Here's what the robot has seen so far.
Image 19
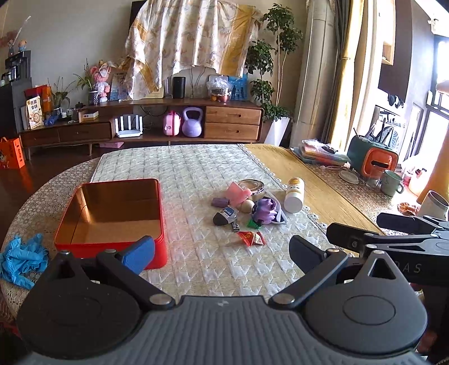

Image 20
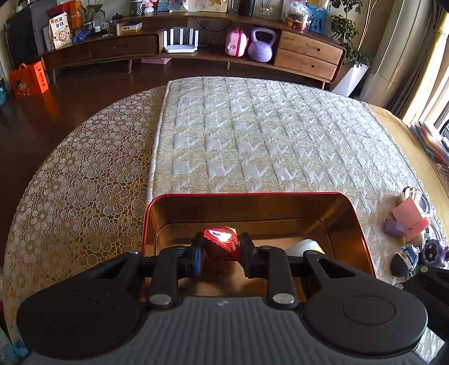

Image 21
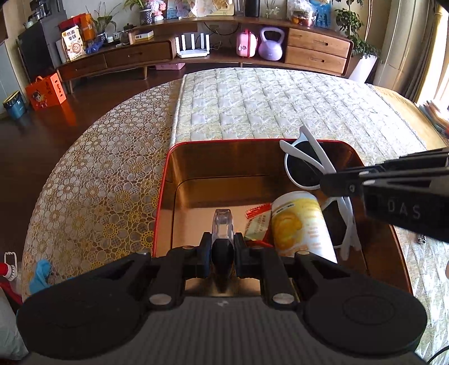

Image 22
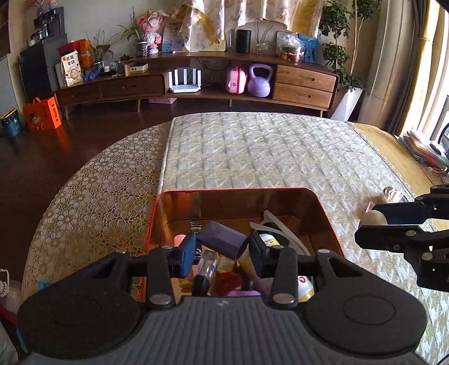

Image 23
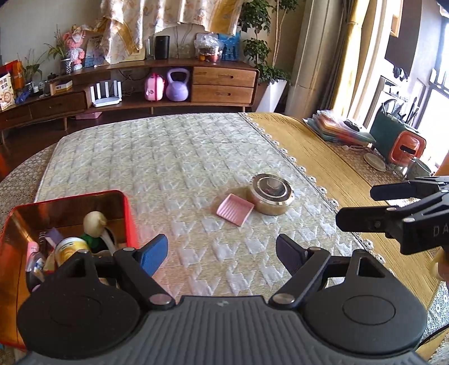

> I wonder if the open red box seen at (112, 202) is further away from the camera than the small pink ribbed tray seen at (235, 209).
no
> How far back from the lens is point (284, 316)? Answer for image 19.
Point (284, 316) sits about 2.0 in away.
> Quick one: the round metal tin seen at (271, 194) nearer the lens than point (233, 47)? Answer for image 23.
yes
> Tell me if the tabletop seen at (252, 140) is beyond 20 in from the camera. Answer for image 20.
no
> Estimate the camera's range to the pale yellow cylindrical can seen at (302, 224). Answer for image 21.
5.8 in.
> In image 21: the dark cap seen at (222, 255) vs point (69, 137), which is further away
It's point (69, 137).
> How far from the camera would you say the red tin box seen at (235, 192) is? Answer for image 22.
Its depth is about 9.1 in.
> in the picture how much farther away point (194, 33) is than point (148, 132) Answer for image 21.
Around 39.7 in deeper.
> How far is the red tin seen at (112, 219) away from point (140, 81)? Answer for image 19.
67.7 in
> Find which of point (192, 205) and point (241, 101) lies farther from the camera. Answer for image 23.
It's point (241, 101).
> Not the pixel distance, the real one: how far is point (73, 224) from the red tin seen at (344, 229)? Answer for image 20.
I get 11.5 in.
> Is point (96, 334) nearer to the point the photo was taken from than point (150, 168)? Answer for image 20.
yes
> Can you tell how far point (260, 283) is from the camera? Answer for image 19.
I'd estimate 11.9 in.
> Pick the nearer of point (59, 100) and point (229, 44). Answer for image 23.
Point (59, 100) is closer to the camera.
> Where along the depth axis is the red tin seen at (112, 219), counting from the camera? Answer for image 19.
Somewhere near 15.3 in.
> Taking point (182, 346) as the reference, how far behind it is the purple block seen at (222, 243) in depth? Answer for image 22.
Looks like 4.2 in.
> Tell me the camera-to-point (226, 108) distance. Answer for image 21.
About 12.8 in.
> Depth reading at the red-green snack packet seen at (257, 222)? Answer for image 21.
About 6.6 in from the camera.
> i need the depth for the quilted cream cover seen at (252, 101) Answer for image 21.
13.5 in, roughly.
